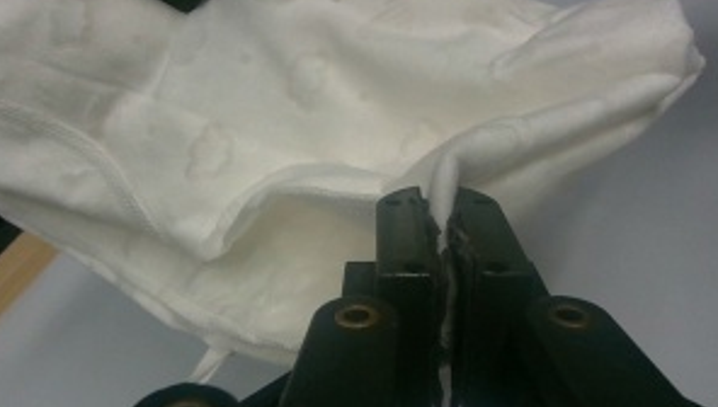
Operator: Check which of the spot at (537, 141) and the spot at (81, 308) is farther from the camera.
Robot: The spot at (81, 308)
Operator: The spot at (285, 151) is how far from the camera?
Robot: 16.7 cm
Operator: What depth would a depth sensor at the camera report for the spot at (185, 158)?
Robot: 17.1 cm
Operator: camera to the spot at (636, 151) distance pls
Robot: 26.8 cm
